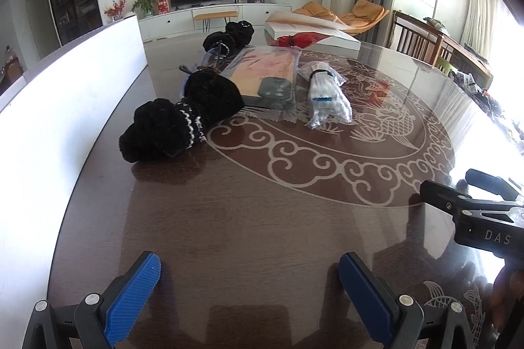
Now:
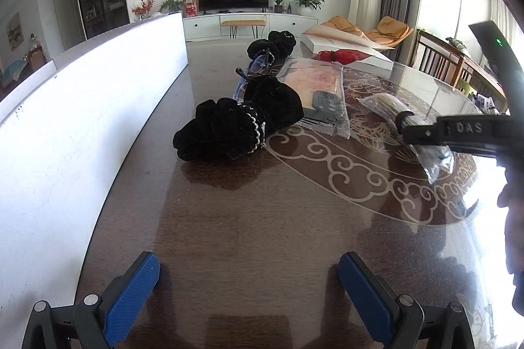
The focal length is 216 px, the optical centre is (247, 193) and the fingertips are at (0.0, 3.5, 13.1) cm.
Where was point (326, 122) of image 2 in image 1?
[272, 108]
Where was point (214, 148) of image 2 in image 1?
[152, 148]
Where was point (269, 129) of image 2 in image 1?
[205, 122]
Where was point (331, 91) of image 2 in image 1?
[282, 76]
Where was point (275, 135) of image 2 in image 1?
[218, 127]
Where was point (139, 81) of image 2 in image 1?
[92, 90]
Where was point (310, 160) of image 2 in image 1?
[250, 148]
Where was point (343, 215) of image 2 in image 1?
[282, 203]
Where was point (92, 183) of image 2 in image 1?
[54, 191]
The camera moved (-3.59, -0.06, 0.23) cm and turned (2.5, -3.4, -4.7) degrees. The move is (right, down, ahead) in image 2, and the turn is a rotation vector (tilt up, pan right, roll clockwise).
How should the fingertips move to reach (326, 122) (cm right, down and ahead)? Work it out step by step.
Same point in image 1: (272, 108)
Lens distortion: too large to triangulate
Depth by eye: about 19.2 cm
Right of the camera: about 7.8 cm
Down from the camera: about -7.0 cm
From the fingertips = (right, down, depth) - fingertips = (7.8, -7.0, 19.2) - (0.0, 3.5, 13.1) = (7.8, -10.5, 6.1) cm
Between the fingers? no
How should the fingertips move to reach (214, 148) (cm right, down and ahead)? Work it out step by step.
Same point in image 1: (152, 148)
Lens distortion: too large to triangulate
Depth by eye: about 15.2 cm
Right of the camera: about -2.4 cm
Down from the camera: about -3.3 cm
From the fingertips = (right, down, depth) - fingertips = (-2.4, -3.3, 15.2) - (0.0, 3.5, 13.1) = (-2.4, -6.8, 2.1) cm
Between the fingers? no
